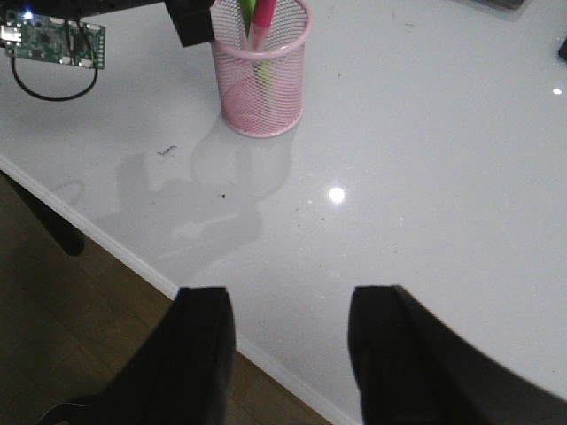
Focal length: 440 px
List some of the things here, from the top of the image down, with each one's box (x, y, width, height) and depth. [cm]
- pink mesh pen holder: [211, 0, 100, 137], 36.6 cm
- pink pen: [248, 0, 28, 51], 34.8 cm

